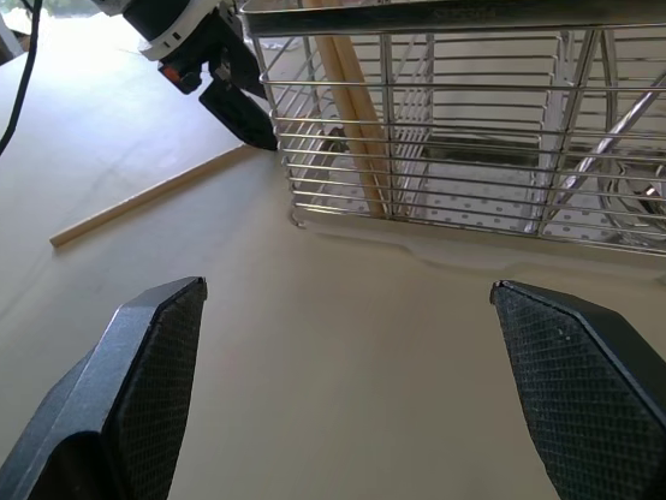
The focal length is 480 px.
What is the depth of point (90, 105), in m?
0.518
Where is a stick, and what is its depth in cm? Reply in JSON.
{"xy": [238, 154], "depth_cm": 39.3}
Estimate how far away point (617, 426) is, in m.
0.063
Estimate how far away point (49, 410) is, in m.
0.060
